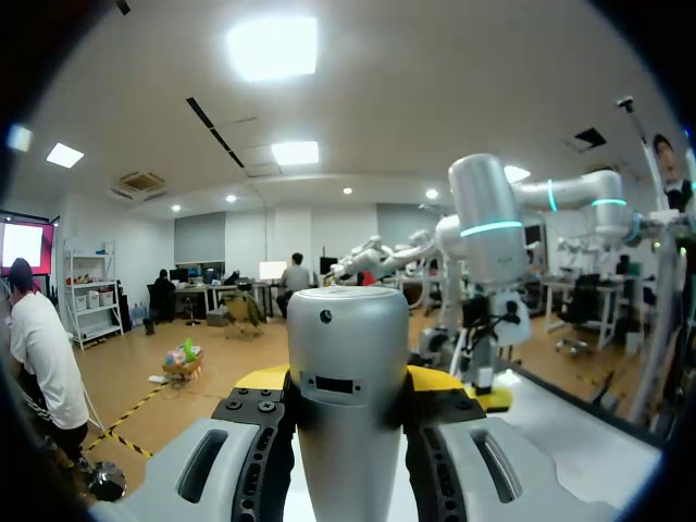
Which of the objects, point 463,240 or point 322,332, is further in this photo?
point 463,240

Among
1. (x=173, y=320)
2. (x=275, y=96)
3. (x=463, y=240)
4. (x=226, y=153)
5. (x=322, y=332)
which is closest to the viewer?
(x=322, y=332)

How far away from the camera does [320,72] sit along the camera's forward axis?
135.3 centimetres

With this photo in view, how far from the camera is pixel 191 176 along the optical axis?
2.80m

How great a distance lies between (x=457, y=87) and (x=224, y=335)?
14.851 ft

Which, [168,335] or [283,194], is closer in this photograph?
[168,335]

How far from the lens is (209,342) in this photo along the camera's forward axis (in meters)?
2.88

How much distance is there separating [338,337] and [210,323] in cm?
480.1

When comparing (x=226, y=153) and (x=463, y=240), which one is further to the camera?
(x=226, y=153)

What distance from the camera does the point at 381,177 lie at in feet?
12.55

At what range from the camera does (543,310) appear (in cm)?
317.0

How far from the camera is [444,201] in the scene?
5059 mm

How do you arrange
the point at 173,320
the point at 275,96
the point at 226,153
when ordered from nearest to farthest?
the point at 275,96 → the point at 226,153 → the point at 173,320

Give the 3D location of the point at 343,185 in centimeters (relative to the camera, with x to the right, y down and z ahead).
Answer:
(-19.4, -153.5, 403.0)

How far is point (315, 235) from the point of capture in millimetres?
4701

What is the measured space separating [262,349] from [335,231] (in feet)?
9.30

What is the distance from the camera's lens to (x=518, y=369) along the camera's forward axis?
0.49 m

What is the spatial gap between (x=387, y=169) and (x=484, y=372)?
373.6 centimetres

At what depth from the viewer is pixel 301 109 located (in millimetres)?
1859

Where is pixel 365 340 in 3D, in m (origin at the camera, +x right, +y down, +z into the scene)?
(0.004, 0.024, 0.074)

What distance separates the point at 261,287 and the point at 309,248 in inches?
49.70

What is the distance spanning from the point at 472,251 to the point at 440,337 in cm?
210.3

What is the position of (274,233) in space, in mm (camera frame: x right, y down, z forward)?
(-1678, -762, 4656)
